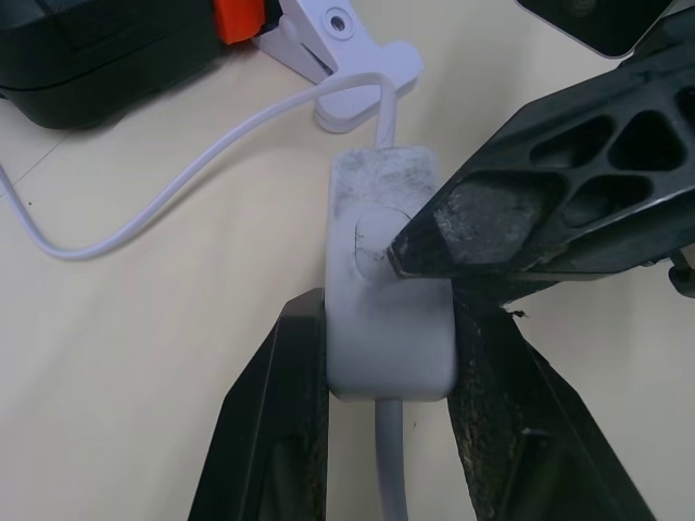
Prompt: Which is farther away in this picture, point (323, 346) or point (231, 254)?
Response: point (231, 254)

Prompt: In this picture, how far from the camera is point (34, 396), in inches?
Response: 6.5

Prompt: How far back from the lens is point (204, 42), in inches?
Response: 9.0

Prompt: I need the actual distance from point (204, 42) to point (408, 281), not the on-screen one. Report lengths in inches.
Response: 8.3

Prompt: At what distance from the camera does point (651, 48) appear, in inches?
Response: 3.3

